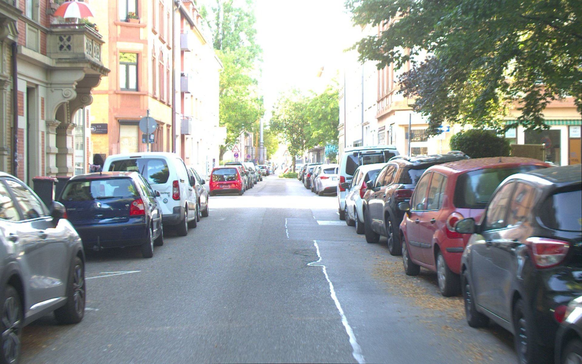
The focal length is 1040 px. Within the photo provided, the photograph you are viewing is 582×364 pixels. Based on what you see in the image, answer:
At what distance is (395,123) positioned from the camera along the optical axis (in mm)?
54860

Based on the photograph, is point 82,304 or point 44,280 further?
point 82,304

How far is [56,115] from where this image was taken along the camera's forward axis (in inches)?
1124

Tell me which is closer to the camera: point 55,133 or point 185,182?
point 185,182

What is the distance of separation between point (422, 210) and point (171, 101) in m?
43.2

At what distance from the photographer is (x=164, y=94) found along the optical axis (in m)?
52.0

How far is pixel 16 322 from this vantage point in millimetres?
7569

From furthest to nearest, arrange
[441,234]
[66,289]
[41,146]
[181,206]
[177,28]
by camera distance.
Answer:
[177,28] → [41,146] → [181,206] → [441,234] → [66,289]

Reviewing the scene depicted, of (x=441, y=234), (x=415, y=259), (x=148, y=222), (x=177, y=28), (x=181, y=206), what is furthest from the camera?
(x=177, y=28)

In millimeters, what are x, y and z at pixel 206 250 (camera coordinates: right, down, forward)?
(-1445, 1259, 18217)

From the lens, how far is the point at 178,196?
2150 cm

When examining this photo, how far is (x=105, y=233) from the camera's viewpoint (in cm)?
1681

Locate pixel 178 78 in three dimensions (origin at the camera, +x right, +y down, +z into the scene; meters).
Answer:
(-6.39, -5.77, 60.16)

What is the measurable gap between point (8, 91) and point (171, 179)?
17.5 ft

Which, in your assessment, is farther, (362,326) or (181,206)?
(181,206)

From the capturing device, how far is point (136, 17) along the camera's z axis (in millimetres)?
49524

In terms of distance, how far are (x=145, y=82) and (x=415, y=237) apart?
37040mm

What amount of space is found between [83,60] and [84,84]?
0.69 meters

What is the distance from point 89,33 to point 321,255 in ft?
45.8

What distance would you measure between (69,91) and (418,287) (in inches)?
702

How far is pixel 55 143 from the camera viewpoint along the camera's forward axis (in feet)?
93.1

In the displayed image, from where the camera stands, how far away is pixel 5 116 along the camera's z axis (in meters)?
24.2

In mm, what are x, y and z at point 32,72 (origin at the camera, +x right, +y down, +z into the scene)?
(-6350, -2602, 25759)
